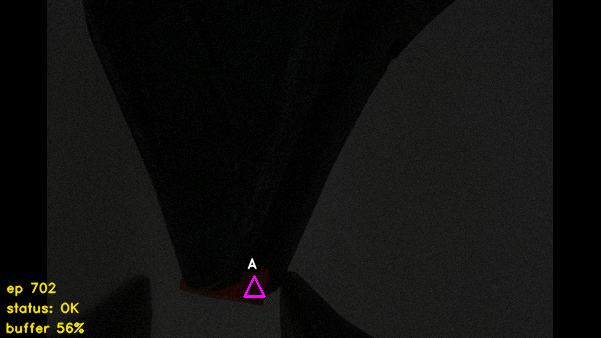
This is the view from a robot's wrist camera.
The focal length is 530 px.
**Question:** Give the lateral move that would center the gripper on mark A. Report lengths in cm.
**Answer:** 1.0 cm to the right.

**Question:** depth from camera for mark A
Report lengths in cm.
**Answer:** 13.2 cm.

